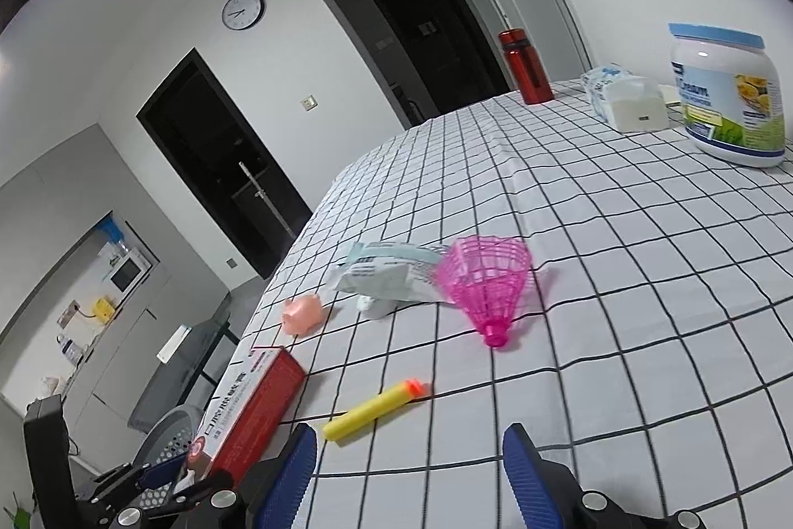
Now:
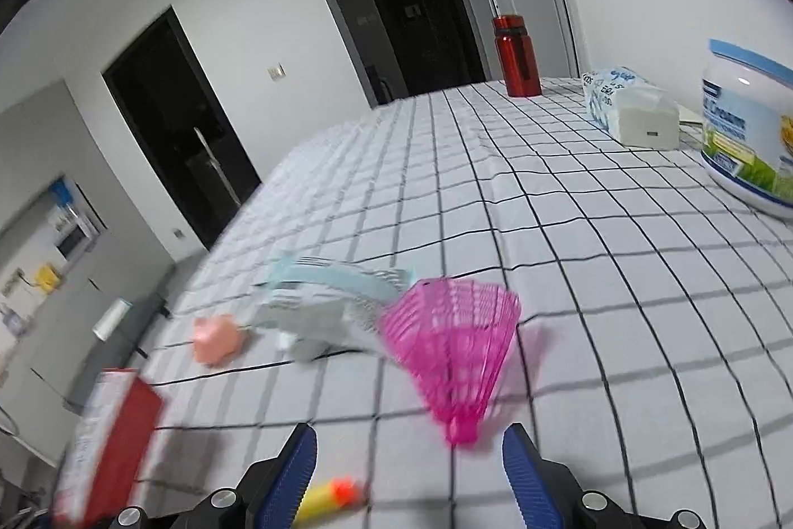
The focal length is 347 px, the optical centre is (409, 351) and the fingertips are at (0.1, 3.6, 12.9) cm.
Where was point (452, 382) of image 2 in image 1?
[487, 302]
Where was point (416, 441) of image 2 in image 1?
[465, 349]
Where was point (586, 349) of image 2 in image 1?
[584, 278]
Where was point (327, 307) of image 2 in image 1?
[395, 271]
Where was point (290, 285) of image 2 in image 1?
[365, 259]
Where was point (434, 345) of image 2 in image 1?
[471, 279]
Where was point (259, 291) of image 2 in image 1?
[340, 268]
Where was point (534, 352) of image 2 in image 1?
[546, 284]
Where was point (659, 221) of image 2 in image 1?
[646, 187]
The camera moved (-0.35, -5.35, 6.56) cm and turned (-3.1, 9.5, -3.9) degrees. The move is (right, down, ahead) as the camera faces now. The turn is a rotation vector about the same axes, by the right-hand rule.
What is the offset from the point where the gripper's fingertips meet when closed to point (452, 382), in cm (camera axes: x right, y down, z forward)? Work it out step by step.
In image 1: (487, 302)
Lens distortion: small
Corrected for the turn = (487, 302) rotated by (3.1, -9.5, 3.9) degrees = (432, 287)
Shift in y = 287 − 382 = -95 px
Pixels from centre = 287 − 351 = -64 px
Depth = (focal length × move down − pixels from centre × move ahead) ÷ shift = (347 × (-5.35) − (-64) × 6.56) ÷ (-95) = (-1856.45 − (-419.84)) ÷ (-95) = -1436.61 ÷ (-95) = 15.1 cm
Right of the camera = (x − centre x) × depth ÷ focal length = (452 − 409) × 15.1 ÷ 347 = 1.9 cm
Down from the camera = (y − centre y) × depth ÷ focal length = (382 − 351) × 15.1 ÷ 347 = 1.3 cm
Offset = (right, down, depth) − fingertips = (1.9, 1.3, 15.1) − (0.1, 3.6, 12.9) = (1.8, -2.3, 2.2) cm
Between the fingers? no
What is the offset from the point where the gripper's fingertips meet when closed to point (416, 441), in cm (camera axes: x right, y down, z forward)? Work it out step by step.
In image 1: (465, 349)
Lens distortion: small
Corrected for the turn = (465, 349) rotated by (3.1, -9.5, 3.9) degrees = (408, 332)
Shift in y = 332 − 441 = -109 px
Pixels from centre = 332 − 351 = -19 px
Depth = (focal length × move down − pixels from centre × move ahead) ÷ shift = (347 × (-5.35) − (-19) × 6.56) ÷ (-109) = (-1856.45 − (-124.64)) ÷ (-109) = -1731.81 ÷ (-109) = 15.9 cm
Right of the camera = (x − centre x) × depth ÷ focal length = (416 − 409) × 15.9 ÷ 347 = 0.3 cm
Down from the camera = (y − centre y) × depth ÷ focal length = (441 − 351) × 15.9 ÷ 347 = 4.1 cm
Offset = (right, down, depth) − fingertips = (0.3, 4.1, 15.9) − (0.1, 3.6, 12.9) = (0.2, 0.5, 3.0) cm
Between the fingers? no
